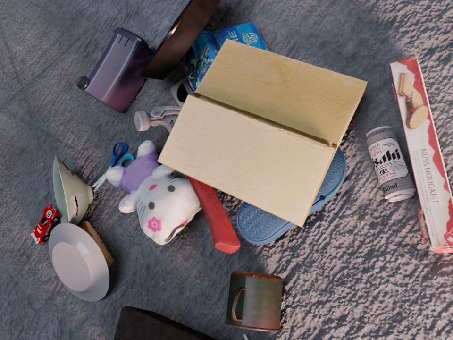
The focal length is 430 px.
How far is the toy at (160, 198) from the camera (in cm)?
81.5
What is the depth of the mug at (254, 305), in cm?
66.5
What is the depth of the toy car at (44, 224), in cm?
98.1
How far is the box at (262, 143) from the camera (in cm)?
68.9
